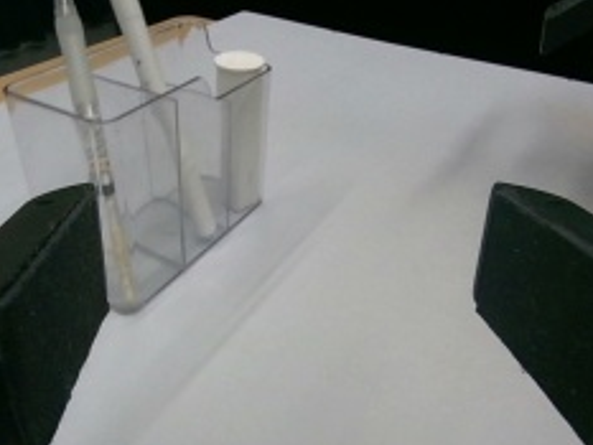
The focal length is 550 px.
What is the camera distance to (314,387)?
0.782 ft

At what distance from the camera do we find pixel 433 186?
15.05 inches

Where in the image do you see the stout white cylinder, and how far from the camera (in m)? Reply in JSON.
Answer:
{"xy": [243, 130], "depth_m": 0.297}

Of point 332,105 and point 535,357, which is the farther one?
point 332,105

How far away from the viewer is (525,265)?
9.8 cm

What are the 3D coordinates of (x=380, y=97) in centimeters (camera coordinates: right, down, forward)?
(7.3, -11.1, 50.4)

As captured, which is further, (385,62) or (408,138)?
(385,62)

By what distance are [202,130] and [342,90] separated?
27.4cm

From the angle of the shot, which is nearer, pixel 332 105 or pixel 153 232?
pixel 153 232

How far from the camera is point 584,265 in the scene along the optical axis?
0.278 ft

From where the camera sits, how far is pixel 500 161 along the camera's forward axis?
419mm

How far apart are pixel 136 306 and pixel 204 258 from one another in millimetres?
53

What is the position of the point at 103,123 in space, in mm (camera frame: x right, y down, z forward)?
(-72, -37, 203)

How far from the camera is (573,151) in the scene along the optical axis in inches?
17.26

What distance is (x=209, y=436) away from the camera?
8.44 inches

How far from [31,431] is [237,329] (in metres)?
0.191

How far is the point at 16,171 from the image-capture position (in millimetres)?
361

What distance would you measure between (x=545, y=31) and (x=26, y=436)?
34.7cm
